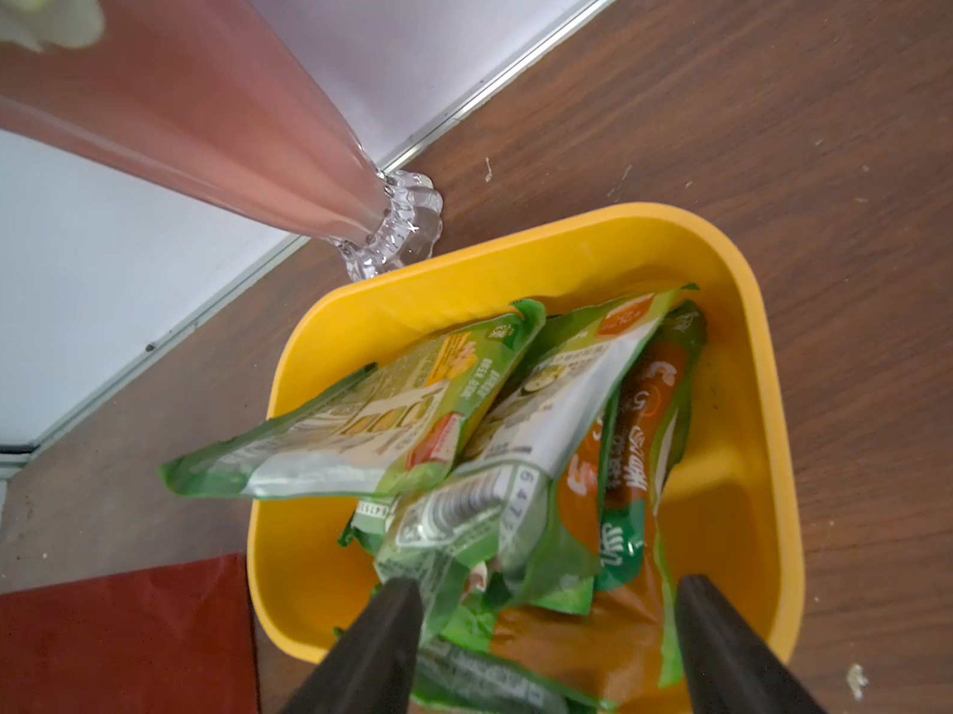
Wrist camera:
> In the image, to point at the yellow tub at (589, 259), up or down for the end effector?
Up
> What's the approach-axis offset to the green packet at (375, 440) from the fingertips?
About 5.9 cm
> Estimate how far the green packet at (375, 440) sits to the left or right of the gripper tips.
Left: 6.0 cm
> Would the gripper still be short of the yellow tub at (589, 259) after advancing 8.2 cm in the direction it points? Yes or no?
Yes
> left or right for the yellow tub at (589, 259)
Right
